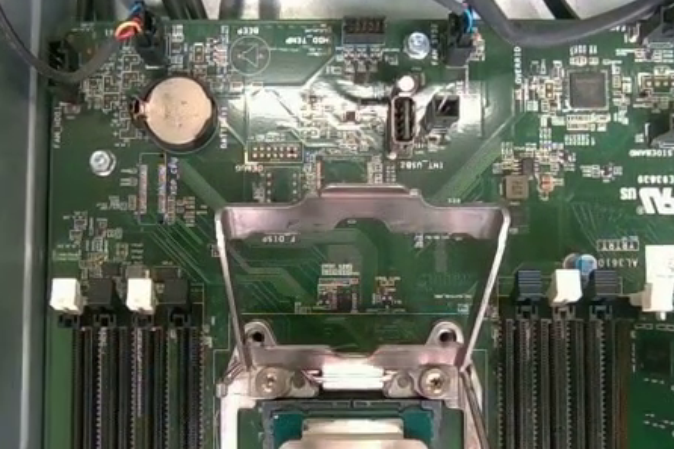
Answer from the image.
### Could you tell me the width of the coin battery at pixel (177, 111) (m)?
0.022

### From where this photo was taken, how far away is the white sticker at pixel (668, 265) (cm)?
17.7

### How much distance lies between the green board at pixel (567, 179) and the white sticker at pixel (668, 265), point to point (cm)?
3.9

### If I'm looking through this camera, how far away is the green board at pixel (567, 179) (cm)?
17.9

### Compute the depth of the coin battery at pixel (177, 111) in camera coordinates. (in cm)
17.4

